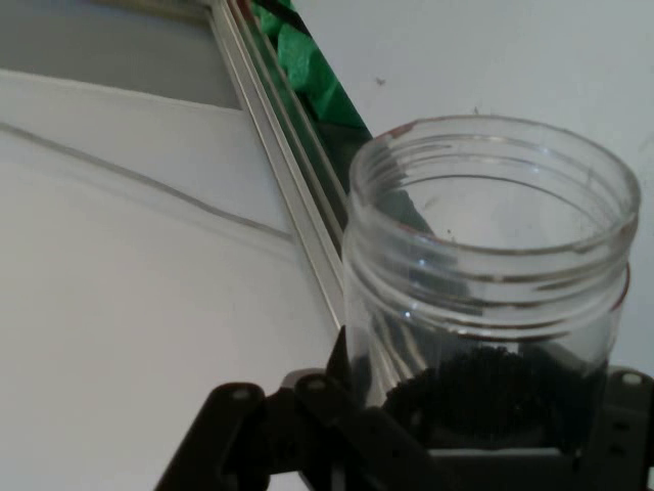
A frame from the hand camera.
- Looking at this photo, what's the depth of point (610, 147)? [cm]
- Its depth is about 34.5 centimetres.
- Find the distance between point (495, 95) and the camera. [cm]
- It's roughly 42.5 centimetres from the lens.
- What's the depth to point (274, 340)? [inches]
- Close to 24.2 inches.
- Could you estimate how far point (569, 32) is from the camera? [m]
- Maybe 0.373 metres.
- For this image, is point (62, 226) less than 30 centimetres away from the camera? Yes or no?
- No
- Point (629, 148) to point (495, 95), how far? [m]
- Approximately 0.114 metres.
